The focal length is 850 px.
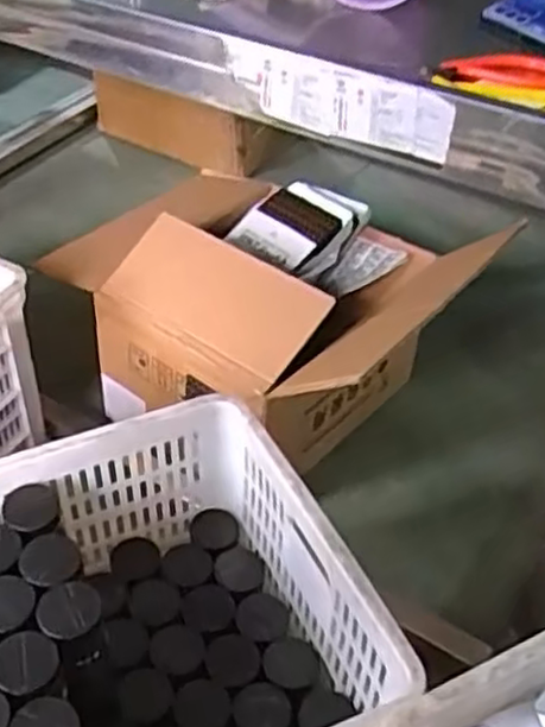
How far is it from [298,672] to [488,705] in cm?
23.4

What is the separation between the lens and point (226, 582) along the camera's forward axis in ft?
3.270

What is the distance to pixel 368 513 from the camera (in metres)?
1.291

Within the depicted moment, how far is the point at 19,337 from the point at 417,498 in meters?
0.640

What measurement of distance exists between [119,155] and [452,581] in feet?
4.092

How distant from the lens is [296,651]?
3.077 ft

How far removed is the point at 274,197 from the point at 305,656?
72.9cm

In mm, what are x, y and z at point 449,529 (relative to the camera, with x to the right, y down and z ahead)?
(259, 248, 1279)

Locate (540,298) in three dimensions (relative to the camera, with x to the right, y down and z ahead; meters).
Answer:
(0.490, -0.116, 1.635)

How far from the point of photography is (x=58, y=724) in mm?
723

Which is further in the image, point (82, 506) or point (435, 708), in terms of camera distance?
point (82, 506)

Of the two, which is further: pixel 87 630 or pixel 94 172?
pixel 94 172

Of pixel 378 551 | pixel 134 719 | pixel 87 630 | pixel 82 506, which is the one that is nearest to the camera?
pixel 87 630

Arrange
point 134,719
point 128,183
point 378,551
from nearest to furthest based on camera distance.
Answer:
1. point 134,719
2. point 378,551
3. point 128,183

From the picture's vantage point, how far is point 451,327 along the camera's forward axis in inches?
63.84

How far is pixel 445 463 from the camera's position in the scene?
53.84 inches

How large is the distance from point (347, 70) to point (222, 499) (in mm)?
563

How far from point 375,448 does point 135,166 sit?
0.874m

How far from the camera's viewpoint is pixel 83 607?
0.813 m

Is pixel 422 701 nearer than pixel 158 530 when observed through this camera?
Yes

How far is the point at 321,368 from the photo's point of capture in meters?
1.081

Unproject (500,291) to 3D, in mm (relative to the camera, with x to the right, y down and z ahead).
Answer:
(425, -132, 1663)

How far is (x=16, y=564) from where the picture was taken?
2.737ft
